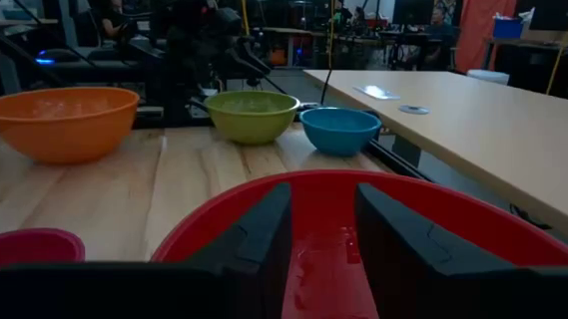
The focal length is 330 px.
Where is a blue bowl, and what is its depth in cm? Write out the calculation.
Location: (335, 131)
Edge pixels: (303, 128), (373, 135)
Size in the image = √((373 − 303)² + (135 − 128)²) = 70 px
Actual size ≈ 12.5 cm
Distance from the camera = focal length × actual size / size in the image = 330 × 12.5 / 70 = 58.9 cm
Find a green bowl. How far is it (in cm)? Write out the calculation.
Location: (265, 115)
Edge pixels: (212, 117), (293, 117)
Size in the image = 293 − 212 = 81 px
Actual size ≈ 15.5 cm
Distance from the camera = focal length × actual size / size in the image = 330 × 15.5 / 81 = 63.1 cm
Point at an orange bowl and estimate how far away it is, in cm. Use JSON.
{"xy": [63, 125], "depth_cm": 45.4}
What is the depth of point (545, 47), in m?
2.61
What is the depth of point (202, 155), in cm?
59.2
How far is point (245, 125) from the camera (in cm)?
59.9
